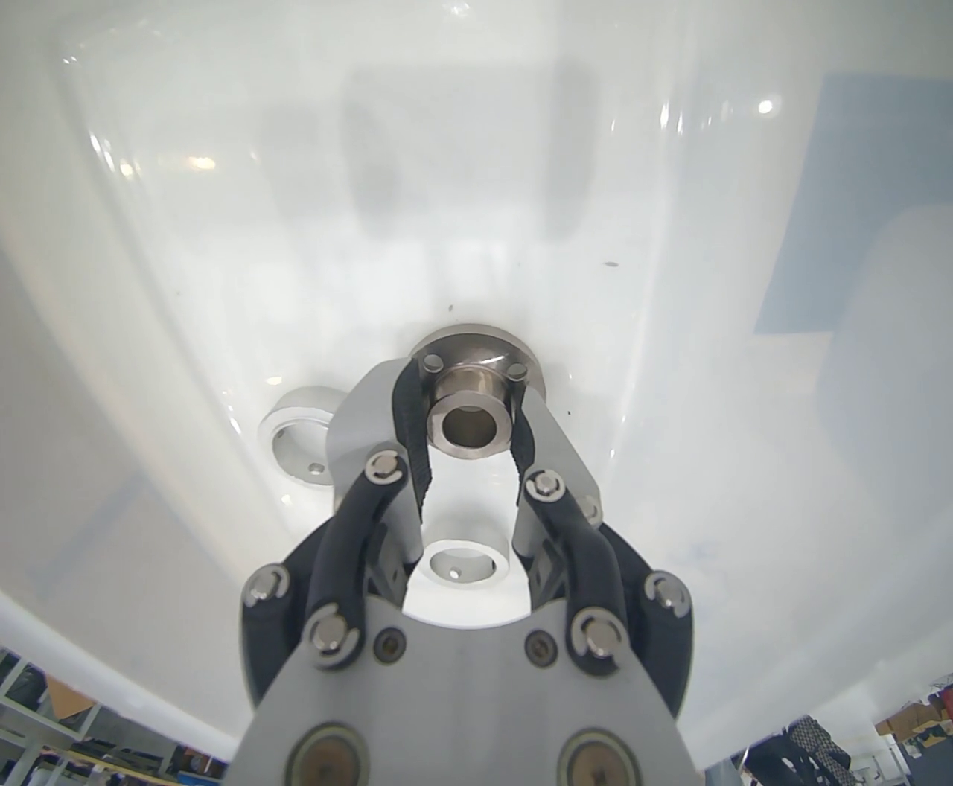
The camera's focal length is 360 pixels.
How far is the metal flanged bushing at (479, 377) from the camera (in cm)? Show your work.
Actual span ≈ 4.8 cm
Edges: (468, 325), (495, 453)
Apparent span = √((495 - 468)² + (453 - 325)²) = 131 px
Depth = focal length × actual span / apparent span = 360 × 4.8 / 131 = 13.2 cm
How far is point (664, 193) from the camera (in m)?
0.098
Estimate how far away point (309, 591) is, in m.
0.067
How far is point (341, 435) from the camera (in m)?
0.099
